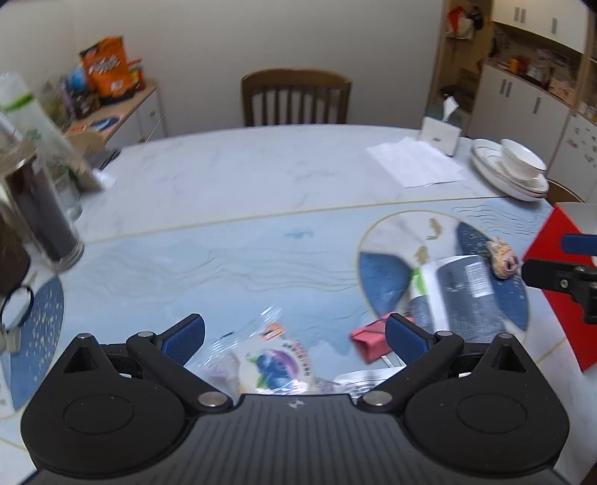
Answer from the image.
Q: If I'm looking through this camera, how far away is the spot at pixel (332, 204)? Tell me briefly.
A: Roughly 390 mm.
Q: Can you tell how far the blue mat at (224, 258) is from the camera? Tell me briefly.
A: About 313 mm from the camera.
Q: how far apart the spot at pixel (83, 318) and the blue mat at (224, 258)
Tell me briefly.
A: Close to 185 mm.
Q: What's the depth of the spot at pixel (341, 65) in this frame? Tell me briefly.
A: I'd say 1057 mm.
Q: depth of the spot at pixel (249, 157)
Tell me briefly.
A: About 482 mm.
